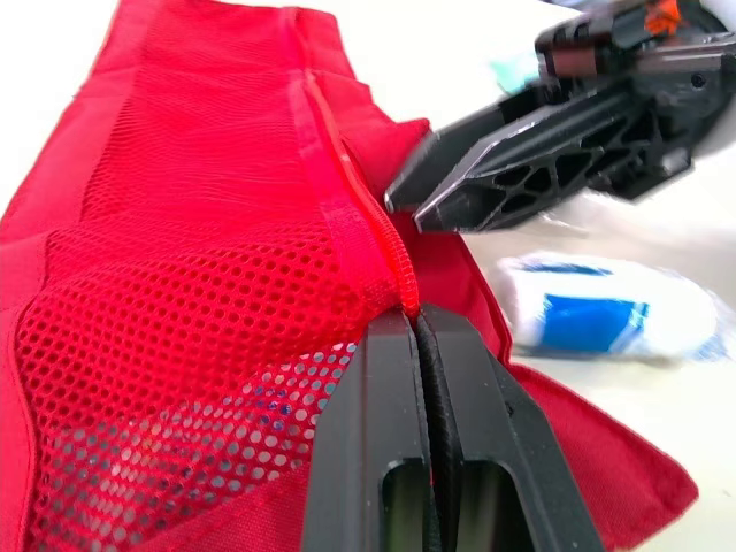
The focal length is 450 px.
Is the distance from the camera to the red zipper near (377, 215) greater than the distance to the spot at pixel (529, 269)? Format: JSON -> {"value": false}
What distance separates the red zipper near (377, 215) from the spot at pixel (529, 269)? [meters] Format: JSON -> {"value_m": 0.085}
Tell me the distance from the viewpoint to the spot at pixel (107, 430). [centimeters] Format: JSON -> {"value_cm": 10.6}
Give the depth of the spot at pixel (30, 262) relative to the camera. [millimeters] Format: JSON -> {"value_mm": 141}
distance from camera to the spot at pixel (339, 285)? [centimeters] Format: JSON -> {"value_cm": 10.3}
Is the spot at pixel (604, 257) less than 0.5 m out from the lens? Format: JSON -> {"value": true}
